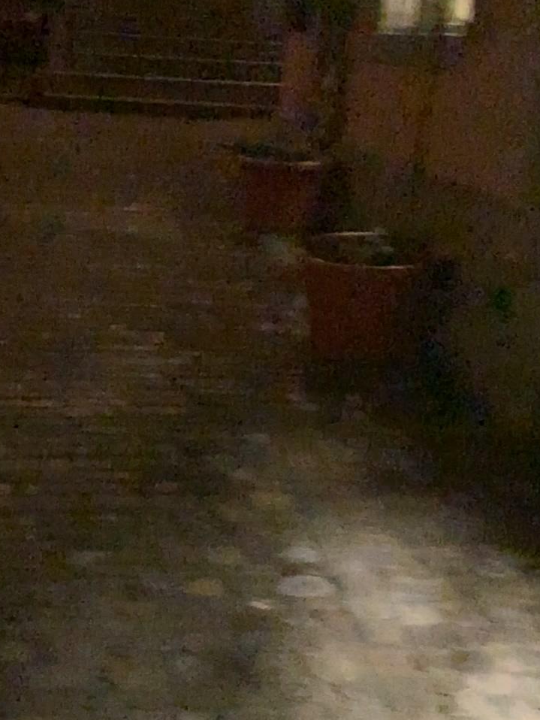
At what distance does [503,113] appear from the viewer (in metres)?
3.89

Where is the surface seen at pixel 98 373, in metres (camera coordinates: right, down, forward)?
(-0.59, 0.04, 4.07)

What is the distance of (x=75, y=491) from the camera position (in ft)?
10.4

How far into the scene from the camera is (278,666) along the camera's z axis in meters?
2.40

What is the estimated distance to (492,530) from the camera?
119 inches

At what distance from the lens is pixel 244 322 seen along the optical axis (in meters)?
4.71

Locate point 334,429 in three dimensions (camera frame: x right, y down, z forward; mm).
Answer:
(198, 214, 3677)

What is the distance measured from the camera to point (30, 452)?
3.39 metres

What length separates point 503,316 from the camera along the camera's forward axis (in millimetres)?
3715

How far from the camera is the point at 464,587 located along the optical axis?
2750mm

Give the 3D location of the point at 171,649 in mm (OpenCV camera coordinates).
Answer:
(-204, 600, 2436)

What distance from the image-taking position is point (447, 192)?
14.2 feet
